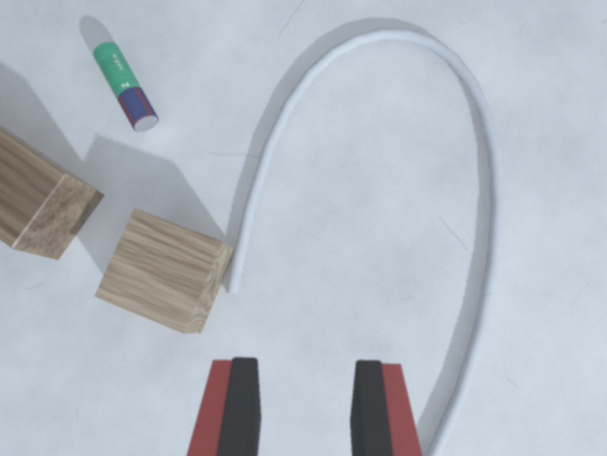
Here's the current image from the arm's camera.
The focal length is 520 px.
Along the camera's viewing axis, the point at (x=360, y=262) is 10.1 inches out.
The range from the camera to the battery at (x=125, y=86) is 10.7 inches.
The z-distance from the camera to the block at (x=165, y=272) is 9.3 inches.
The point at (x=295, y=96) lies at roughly 10.7 inches from the camera.
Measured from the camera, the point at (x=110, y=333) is 10.3 inches away.
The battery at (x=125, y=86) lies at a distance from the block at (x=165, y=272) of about 4.1 inches.
